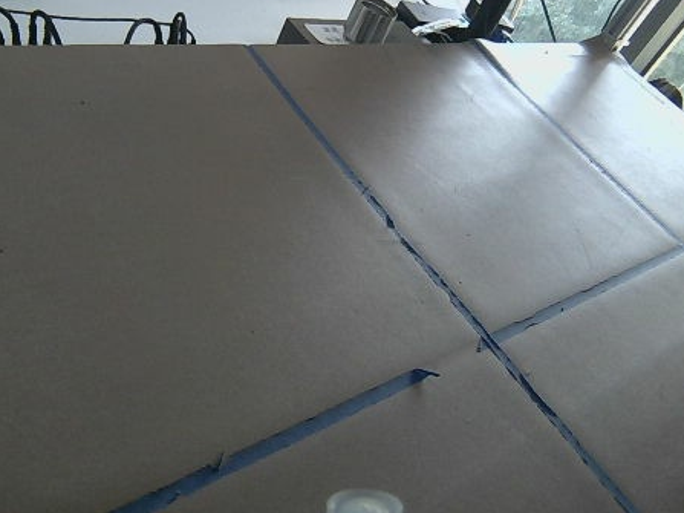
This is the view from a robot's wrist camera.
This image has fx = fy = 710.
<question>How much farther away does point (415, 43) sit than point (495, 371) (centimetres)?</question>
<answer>45.9 centimetres</answer>
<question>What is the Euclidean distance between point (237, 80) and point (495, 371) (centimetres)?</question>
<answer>37.1 centimetres</answer>
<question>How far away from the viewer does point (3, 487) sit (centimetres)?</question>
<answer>35.4 centimetres</answer>
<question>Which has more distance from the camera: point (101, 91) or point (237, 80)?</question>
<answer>point (237, 80)</answer>
